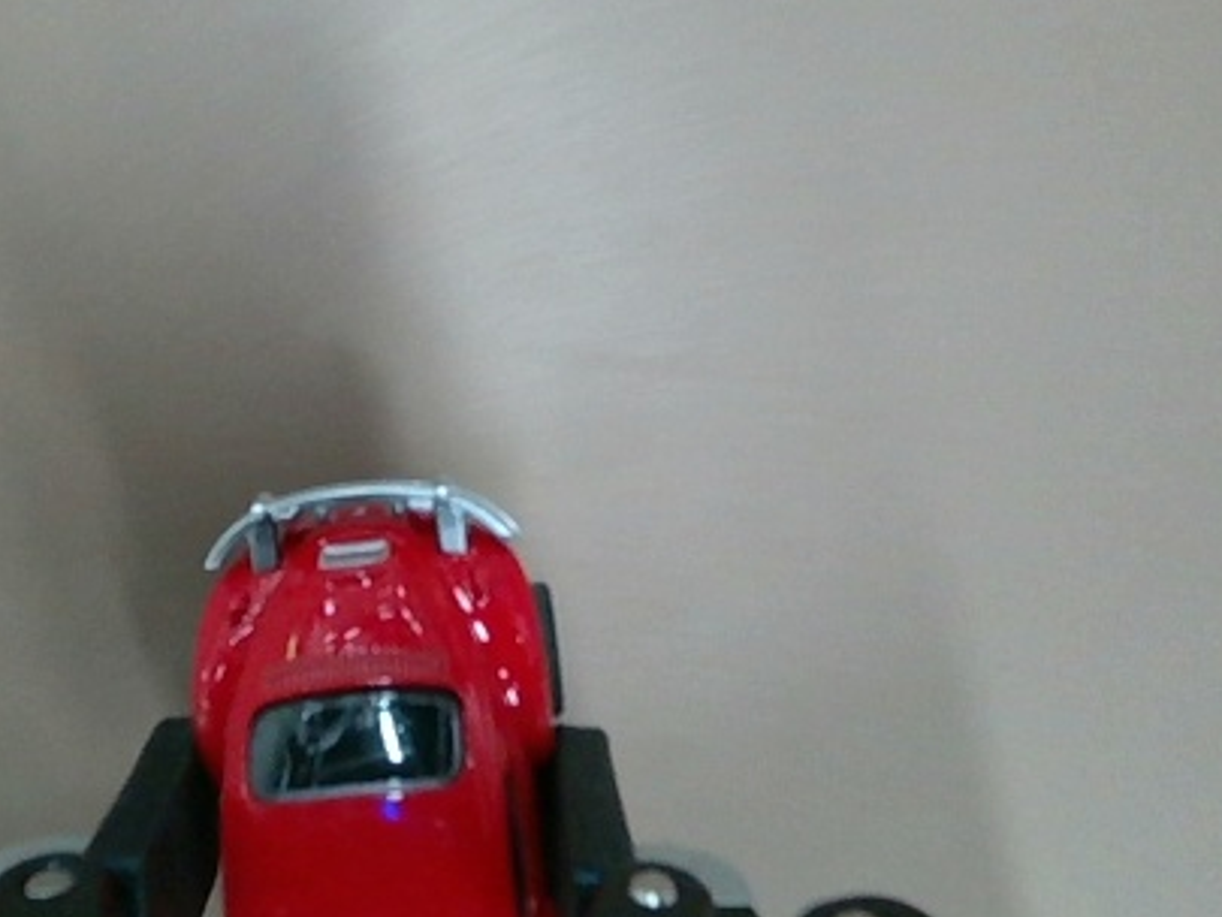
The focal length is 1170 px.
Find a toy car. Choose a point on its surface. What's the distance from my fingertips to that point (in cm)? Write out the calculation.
Where the fingertips would meet: at (389, 794), depth ≈ 16.4 cm
Toy car: at (375, 698), depth ≈ 13.2 cm
Forward = object depth − fingertip depth = 13.2 − 16.4 = -3.2 cm
Right of the fingertips ≈ 0.1 cm
Down from the fingertips ≈ -2.3 cm
Distance = √(forward² + right² + down²) = √((-3.2)² + 0.1² + (-2.3)²) = 3.9 cm
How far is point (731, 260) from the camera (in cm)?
20.5
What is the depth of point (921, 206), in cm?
20.8
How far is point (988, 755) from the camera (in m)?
0.222
